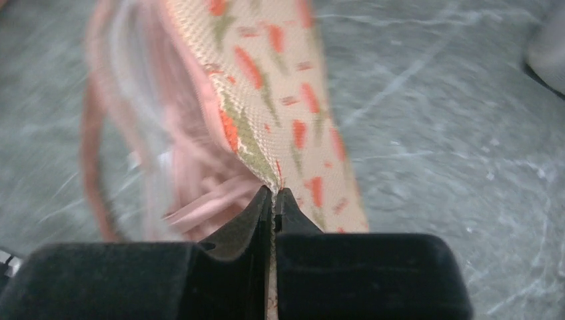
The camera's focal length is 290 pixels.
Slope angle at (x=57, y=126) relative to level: 0°
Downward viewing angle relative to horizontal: 79°
